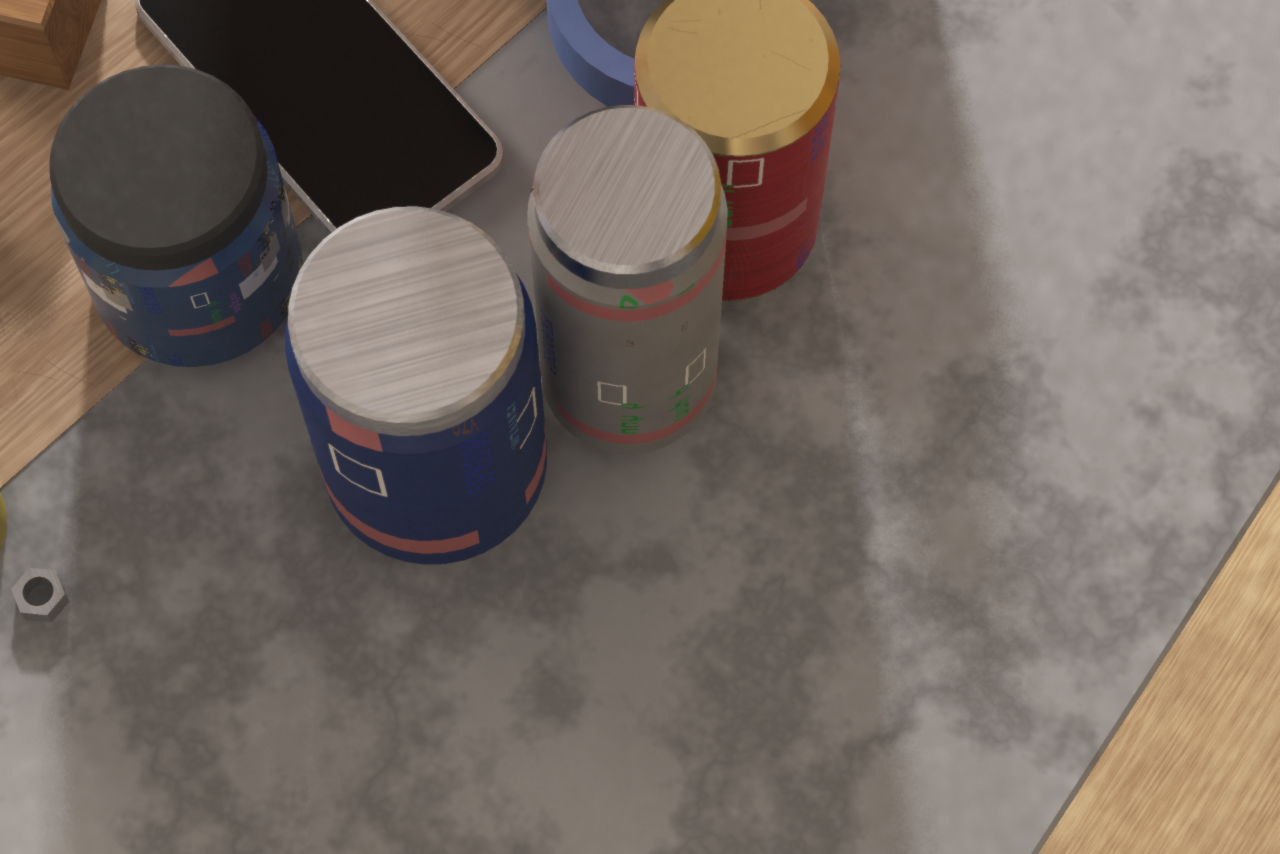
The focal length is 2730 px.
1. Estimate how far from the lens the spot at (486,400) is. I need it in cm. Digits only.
82.5
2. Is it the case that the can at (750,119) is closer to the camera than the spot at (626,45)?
yes
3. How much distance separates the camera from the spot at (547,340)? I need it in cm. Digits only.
89.1
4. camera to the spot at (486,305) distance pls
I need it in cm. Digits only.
82.7
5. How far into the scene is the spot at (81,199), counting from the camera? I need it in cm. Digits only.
88.3
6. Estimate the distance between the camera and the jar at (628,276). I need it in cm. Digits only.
81.3
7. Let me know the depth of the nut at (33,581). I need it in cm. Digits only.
93.0
